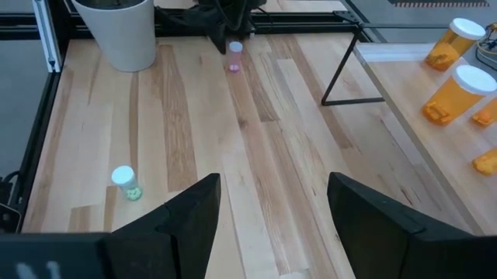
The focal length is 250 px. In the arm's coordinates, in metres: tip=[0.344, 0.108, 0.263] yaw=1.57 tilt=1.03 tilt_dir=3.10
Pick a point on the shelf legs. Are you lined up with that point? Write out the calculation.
Shelf legs: pixel (338, 72)
Spot straight below the gripper: below the image
Offset right in the image: about 0.164 m
Offset up in the image: about 0.335 m
Image right, in the arm's axes = (cos(yaw), sin(yaw)) = (cos(1.57), sin(1.57)) = (0.001, 1.000)
Image up, in the arm's axes = (-sin(yaw), cos(yaw)) = (-1.000, 0.001)
Move = offset right * image right + offset up * image up = 0.164 * (0.001, 1.000) + 0.335 * (-1.000, 0.001) = (-0.335, 0.164) m
Target = tip + move = (0.344, 0.108) + (-0.335, 0.164) = (0.009, 0.272) m
Length of the move = sqrt((-0.335)^2 + 0.164^2) = 0.373 m
Lined up (within 0.02 m)? 0.373 >= 0.02, so no
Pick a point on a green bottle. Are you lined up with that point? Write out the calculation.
Green bottle: pixel (125, 182)
Spot straight below the gripper: below the image
Offset right in the image: about -0.156 m
Offset up in the image: about 0.102 m
Image right, in the arm's axes = (cos(yaw), sin(yaw)) = (cos(1.57), sin(1.57)) = (0.001, 1.000)
Image up, in the arm's axes = (-sin(yaw), cos(yaw)) = (-1.000, 0.001)
Move = offset right * image right + offset up * image up = -0.156 * (0.001, 1.000) + 0.102 * (-1.000, 0.001) = (-0.102, -0.156) m
Target = tip + move = (0.344, 0.108) + (-0.102, -0.156) = (0.242, -0.048) m
Length of the move = sqrt((-0.102)^2 + (-0.156)^2) = 0.186 m
Lined up (within 0.02 m)? 0.186 >= 0.02, so no
